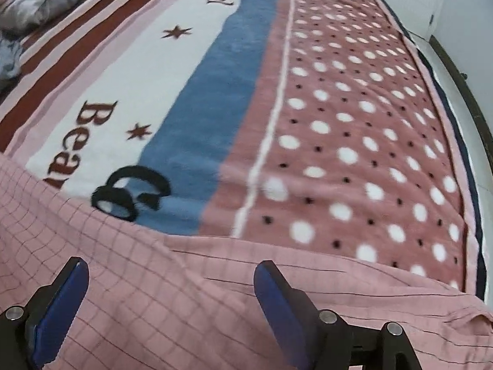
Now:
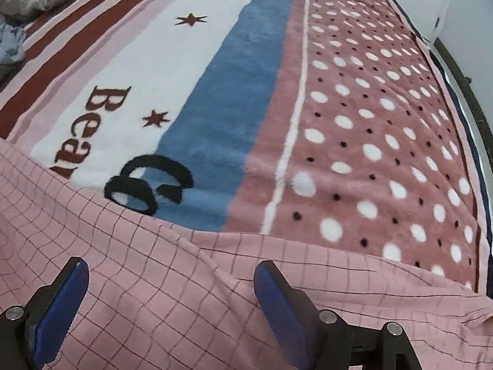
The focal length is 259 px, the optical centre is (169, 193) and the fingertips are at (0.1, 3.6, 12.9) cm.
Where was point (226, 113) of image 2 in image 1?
[204, 124]
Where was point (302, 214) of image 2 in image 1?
[274, 217]
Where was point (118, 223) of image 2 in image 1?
[101, 229]
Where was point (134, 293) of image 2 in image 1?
[114, 291]
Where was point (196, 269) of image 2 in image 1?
[169, 269]
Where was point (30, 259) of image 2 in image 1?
[25, 263]
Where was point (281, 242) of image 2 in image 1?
[250, 244]
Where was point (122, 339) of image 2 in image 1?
[104, 333]
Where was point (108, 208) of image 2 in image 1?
[93, 215]
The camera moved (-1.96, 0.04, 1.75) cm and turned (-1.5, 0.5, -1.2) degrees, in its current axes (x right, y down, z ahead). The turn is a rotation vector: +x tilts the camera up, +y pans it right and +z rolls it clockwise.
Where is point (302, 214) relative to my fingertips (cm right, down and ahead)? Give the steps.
Same point in image 1: (274, 217)
Lens distortion: too large to triangulate
Estimated depth ≈ 17.3 cm
Right of the camera ≈ 9.9 cm
Down from the camera ≈ 1.5 cm
From the fingertips = (right, down, depth) − fingertips = (9.9, 1.5, 17.3) − (0.1, 3.6, 12.9) = (9.8, -2.1, 4.4) cm
Would closing now pinch that exact spot? no
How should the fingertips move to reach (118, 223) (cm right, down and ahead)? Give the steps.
Same point in image 1: (101, 229)
Lens distortion: small
Without the rotation = (101, 229) rotated by (1.5, -0.5, 1.2) degrees = (98, 221)
Disparity in x = 98 − 118 = -20 px
Pixels from centre = 98 − 169 = -71 px
Depth = (focal length × move right − pixels from centre × move ahead) / disparity = (259 × (-1.96) − (-71) × 1.75) / (-20) = (-507.64 − (-124.25)) / (-20) = -383.39 / (-20) = 19.2 cm
Right of the camera = (x − centre x) × depth / focal length = (118 − 169) × 19.2 / 259 = -3.8 cm
Down from the camera = (y − centre y) × depth / focal length = (223 − 193) × 19.2 / 259 = 2.2 cm
From the fingertips = (right, down, depth) − fingertips = (-3.8, 2.2, 19.2) − (0.1, 3.6, 12.9) = (-3.9, -1.4, 6.3) cm
Would closing now pinch that exact spot? no
